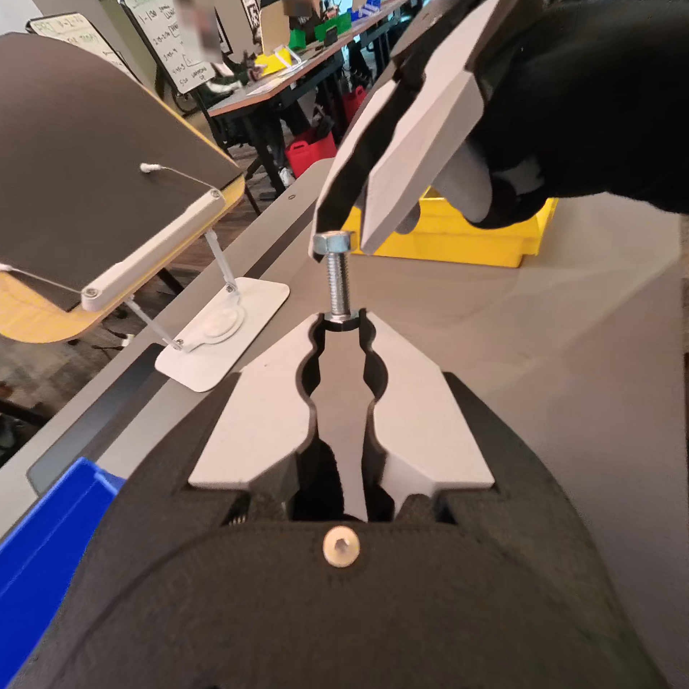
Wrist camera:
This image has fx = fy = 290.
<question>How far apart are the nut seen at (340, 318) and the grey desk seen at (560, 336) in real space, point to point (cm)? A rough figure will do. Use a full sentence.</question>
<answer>The direct distance between the nut seen at (340, 318) and the grey desk seen at (560, 336) works out to 29 cm.</answer>
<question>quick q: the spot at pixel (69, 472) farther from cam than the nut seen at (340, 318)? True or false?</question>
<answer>true</answer>
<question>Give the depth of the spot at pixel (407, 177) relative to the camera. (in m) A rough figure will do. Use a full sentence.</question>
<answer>The distance from the camera to the spot at pixel (407, 177) is 0.10 m.</answer>
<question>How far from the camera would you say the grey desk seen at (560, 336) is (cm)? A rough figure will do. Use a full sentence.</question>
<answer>The grey desk seen at (560, 336) has a depth from the camera of 31 cm.</answer>
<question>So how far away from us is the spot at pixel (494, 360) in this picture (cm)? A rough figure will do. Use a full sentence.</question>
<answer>The spot at pixel (494, 360) is at a depth of 31 cm.</answer>
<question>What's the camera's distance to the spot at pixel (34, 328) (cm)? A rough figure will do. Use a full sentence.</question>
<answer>Relative to the camera, the spot at pixel (34, 328) sits at a depth of 29 cm.</answer>
